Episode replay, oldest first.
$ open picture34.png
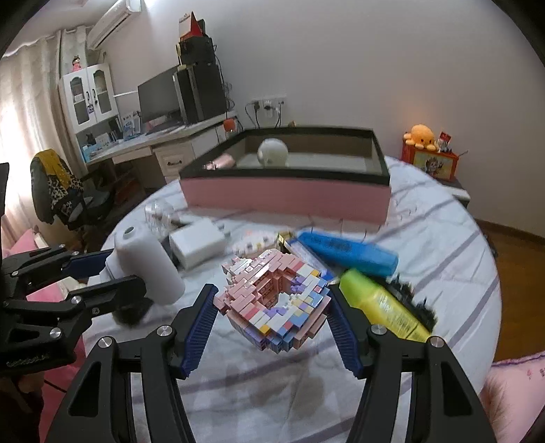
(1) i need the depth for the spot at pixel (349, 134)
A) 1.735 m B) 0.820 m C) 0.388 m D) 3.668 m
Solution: C)
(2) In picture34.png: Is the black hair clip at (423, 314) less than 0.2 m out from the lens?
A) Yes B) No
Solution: A)
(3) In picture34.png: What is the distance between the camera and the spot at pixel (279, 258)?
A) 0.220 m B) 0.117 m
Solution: B)
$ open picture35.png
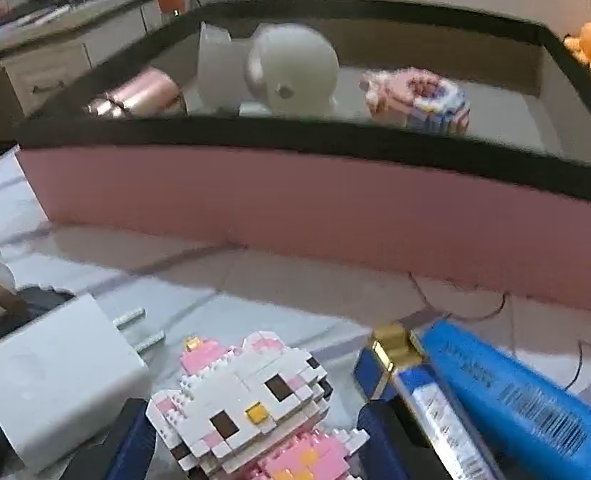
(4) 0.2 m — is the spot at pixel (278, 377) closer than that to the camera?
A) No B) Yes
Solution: B)
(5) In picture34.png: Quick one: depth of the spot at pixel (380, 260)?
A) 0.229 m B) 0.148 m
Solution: B)
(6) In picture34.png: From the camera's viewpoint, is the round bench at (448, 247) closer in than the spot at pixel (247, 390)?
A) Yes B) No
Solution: B)
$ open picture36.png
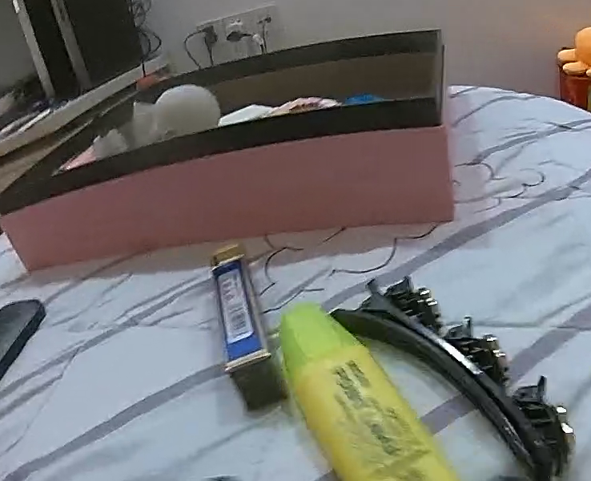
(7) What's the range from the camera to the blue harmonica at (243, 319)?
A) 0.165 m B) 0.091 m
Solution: A)
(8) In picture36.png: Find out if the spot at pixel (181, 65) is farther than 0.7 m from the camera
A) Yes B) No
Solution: A)
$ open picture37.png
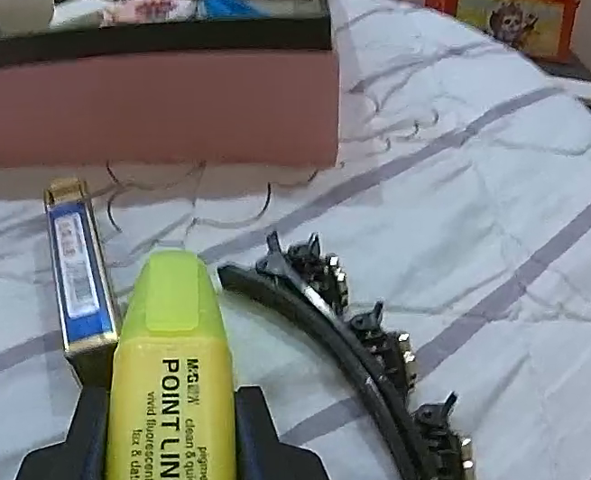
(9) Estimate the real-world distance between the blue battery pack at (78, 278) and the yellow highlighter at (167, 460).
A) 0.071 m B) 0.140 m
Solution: A)
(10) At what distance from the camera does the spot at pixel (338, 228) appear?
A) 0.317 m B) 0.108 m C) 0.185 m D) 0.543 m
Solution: C)
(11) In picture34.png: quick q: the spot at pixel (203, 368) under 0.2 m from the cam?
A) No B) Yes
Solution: B)
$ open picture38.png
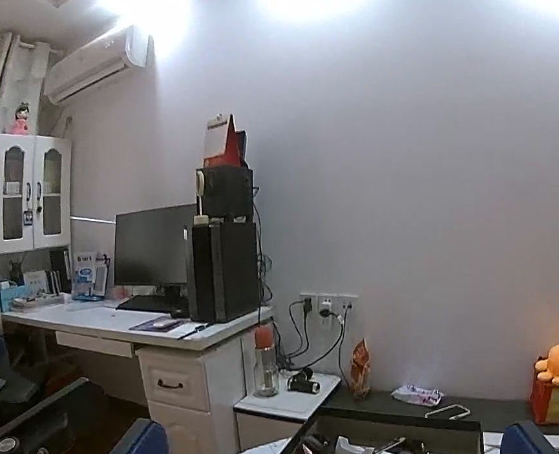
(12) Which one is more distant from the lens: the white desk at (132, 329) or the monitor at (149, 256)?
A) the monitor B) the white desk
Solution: A)
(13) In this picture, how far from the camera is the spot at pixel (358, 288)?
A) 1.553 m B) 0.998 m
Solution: A)
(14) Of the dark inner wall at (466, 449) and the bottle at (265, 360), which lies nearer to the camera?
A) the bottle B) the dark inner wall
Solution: B)
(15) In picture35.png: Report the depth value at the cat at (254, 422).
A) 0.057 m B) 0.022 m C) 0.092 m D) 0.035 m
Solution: C)
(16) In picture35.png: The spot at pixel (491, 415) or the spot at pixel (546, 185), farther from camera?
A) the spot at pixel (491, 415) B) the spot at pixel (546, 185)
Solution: B)
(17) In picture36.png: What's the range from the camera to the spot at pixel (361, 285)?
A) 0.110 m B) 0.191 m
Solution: B)
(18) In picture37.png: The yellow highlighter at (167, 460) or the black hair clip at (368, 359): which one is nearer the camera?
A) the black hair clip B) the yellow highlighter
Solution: B)
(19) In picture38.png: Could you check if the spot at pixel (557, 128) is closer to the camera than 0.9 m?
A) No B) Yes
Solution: A)
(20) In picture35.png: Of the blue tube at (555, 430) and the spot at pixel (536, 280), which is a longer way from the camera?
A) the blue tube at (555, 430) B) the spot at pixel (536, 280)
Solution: B)
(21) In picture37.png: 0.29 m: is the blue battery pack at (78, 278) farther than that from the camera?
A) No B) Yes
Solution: A)
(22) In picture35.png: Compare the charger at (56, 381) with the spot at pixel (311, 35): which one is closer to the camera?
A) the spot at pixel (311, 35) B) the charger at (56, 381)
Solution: B)
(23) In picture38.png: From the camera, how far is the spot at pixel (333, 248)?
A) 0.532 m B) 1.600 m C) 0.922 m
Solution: B)
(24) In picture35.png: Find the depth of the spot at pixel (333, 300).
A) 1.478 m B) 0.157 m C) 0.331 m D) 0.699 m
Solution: B)
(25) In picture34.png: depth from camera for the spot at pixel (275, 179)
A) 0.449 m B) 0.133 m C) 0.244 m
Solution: C)
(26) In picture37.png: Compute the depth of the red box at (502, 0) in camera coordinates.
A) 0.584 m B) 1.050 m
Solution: B)
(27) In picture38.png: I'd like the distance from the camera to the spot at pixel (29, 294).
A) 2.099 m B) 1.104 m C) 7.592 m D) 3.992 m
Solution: A)
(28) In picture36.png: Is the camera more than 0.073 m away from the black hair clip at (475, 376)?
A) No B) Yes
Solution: B)
